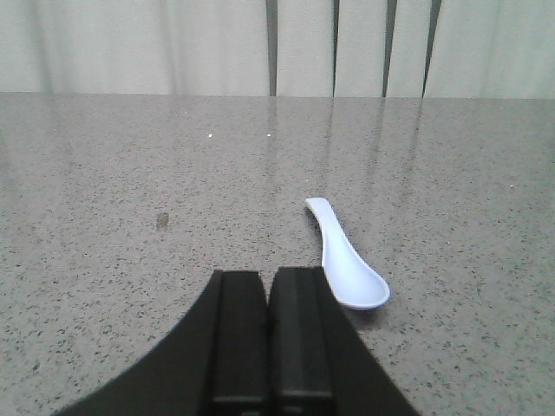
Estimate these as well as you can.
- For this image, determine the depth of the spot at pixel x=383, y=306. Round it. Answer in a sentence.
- In camera coordinates, the spot at pixel x=383, y=306 has a depth of 26 centimetres.
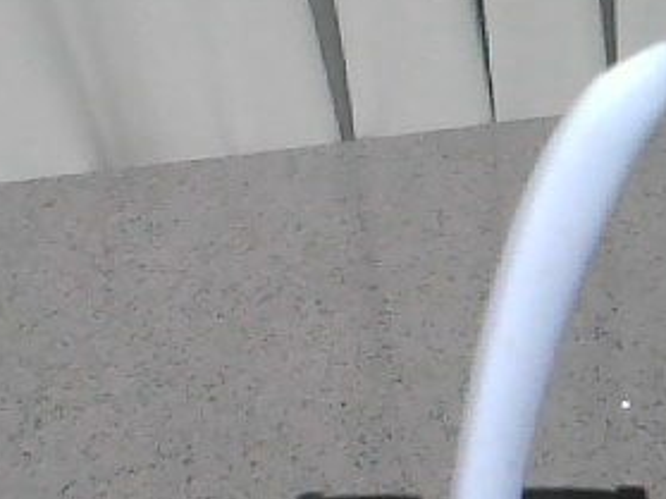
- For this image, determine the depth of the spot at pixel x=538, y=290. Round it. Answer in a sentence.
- In camera coordinates, the spot at pixel x=538, y=290 has a depth of 10 centimetres.
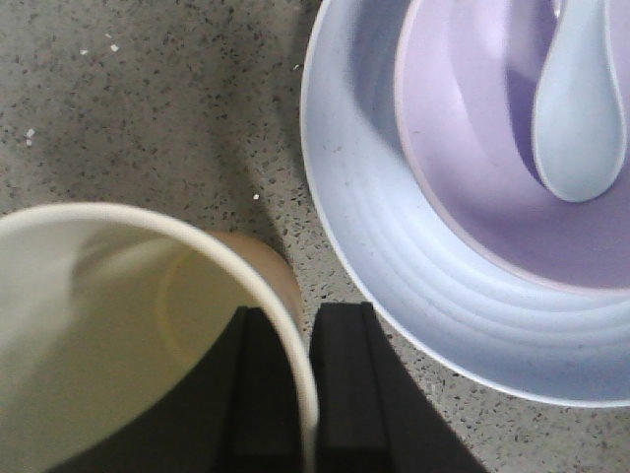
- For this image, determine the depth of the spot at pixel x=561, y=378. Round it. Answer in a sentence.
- In camera coordinates, the spot at pixel x=561, y=378 has a depth of 19 centimetres.
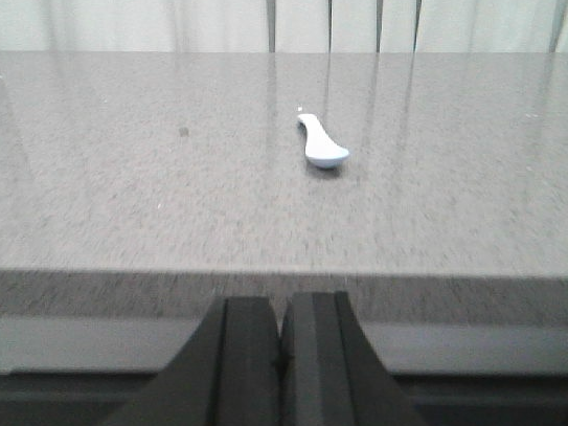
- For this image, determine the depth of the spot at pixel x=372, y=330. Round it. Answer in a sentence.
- In camera coordinates, the spot at pixel x=372, y=330 has a depth of 33 centimetres.
